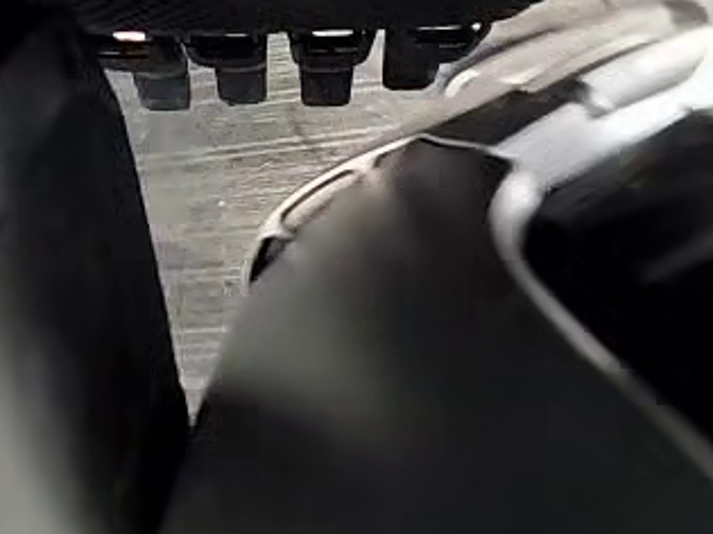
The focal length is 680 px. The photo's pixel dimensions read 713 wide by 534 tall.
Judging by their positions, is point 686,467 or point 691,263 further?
point 691,263

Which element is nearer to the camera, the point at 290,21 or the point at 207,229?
the point at 290,21

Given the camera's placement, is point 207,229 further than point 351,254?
Yes

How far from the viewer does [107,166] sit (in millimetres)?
55

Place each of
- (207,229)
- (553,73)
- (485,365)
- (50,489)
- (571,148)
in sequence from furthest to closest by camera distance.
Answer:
(207,229) → (553,73) → (571,148) → (485,365) → (50,489)

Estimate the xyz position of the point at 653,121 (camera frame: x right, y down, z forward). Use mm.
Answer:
(66, -33, 164)

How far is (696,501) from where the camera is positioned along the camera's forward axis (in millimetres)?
63

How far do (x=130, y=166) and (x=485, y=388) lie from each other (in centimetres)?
4.3

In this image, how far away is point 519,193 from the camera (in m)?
0.114

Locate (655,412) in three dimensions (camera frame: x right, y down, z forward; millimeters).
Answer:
(30, 15, 75)

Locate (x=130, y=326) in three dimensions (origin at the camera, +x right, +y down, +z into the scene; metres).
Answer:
(-0.020, 0.005, 0.059)

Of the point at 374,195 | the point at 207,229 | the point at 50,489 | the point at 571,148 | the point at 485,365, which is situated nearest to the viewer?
the point at 50,489

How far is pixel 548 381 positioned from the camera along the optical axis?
0.077 metres

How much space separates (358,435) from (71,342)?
0.098ft

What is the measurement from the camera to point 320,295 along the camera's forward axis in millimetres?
88

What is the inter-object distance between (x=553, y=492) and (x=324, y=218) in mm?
58

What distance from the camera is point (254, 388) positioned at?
77mm

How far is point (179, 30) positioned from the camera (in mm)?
83

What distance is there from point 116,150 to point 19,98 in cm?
1.4

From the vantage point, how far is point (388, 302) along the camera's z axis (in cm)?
8.6

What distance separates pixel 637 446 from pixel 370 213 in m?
0.049

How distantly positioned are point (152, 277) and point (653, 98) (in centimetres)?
15.3

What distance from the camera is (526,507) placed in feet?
0.213
